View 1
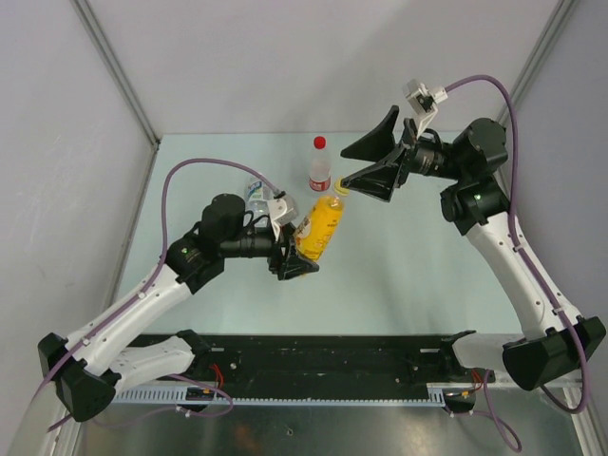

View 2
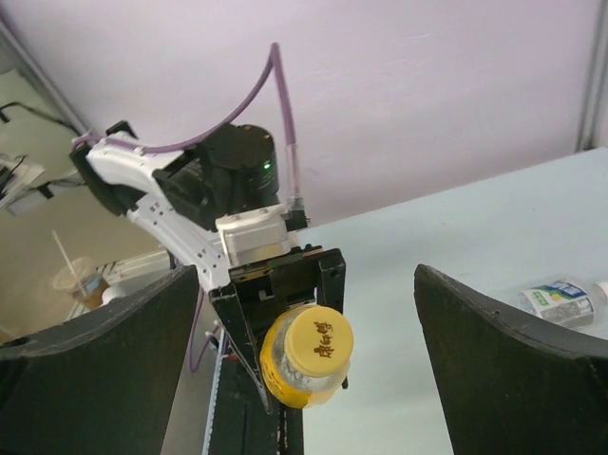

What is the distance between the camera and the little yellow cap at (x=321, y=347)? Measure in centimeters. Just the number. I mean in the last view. 17.0
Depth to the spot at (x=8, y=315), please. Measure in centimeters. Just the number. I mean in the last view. 131.3
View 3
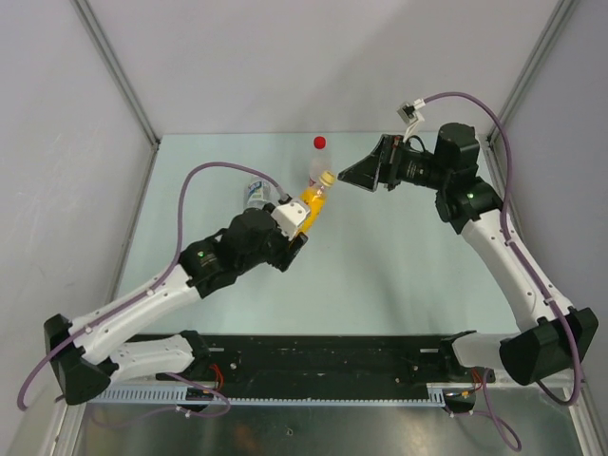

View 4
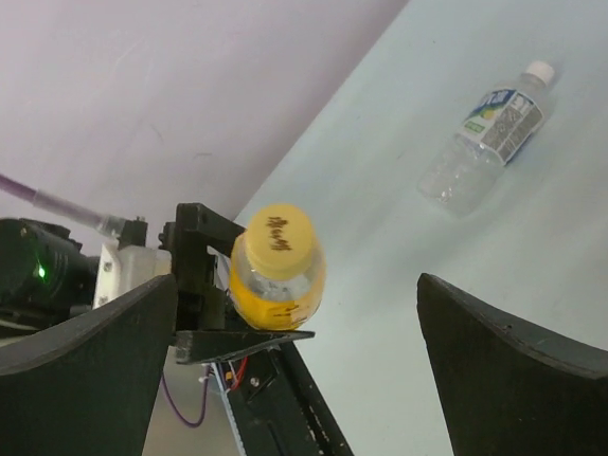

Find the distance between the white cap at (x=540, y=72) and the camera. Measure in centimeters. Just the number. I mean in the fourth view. 47.8
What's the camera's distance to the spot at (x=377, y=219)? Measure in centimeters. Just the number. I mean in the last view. 61.2
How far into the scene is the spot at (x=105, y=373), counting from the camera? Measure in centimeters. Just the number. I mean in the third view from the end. 8.3
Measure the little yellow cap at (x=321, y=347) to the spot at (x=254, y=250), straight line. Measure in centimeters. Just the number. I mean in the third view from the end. 10.7
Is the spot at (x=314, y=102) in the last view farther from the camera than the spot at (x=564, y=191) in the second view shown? yes
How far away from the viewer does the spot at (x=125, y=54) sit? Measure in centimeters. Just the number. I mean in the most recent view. 66.9
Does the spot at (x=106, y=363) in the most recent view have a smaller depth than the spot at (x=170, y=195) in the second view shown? yes
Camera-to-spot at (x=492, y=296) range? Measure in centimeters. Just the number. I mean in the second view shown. 62.1
